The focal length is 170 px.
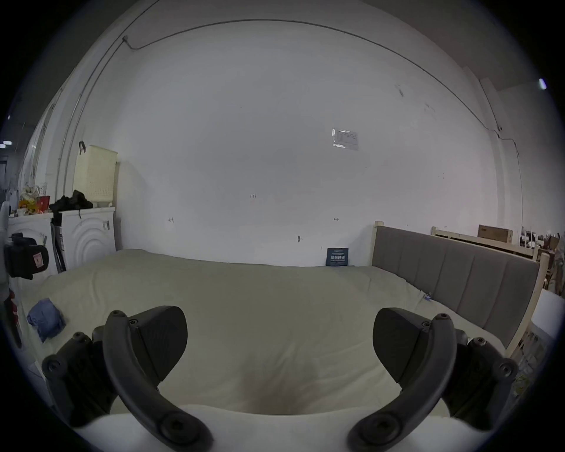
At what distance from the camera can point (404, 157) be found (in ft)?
3.87

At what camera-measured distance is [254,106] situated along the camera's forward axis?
3.485 ft

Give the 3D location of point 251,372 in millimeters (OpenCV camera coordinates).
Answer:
(-74, 349, 294)

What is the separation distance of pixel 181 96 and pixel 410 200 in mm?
2259

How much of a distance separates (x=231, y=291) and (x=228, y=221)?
575mm

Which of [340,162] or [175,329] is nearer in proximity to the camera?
[175,329]

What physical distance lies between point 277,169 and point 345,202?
0.55 m

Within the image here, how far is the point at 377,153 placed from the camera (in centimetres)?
116.3

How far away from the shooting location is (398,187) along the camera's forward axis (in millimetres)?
1203

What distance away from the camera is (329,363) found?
329 mm

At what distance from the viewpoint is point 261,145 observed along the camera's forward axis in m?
1.10

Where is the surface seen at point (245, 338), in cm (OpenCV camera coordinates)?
(-10.9, 33.1, 41.5)

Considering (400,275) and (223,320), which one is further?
(400,275)

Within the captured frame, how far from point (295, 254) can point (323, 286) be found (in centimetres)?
42.3

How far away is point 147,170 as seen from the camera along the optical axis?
1.05 m

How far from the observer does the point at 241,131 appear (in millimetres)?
1082

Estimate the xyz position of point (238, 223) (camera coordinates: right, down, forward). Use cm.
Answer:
(-31.2, -1.8, 115.0)

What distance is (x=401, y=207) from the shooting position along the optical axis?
4.011ft

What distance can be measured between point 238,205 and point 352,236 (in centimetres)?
88.4

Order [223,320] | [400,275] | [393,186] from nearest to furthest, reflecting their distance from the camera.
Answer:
[223,320]
[400,275]
[393,186]

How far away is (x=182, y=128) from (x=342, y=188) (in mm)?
1366

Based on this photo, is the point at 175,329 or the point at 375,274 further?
the point at 375,274

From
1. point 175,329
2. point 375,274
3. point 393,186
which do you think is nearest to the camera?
point 175,329
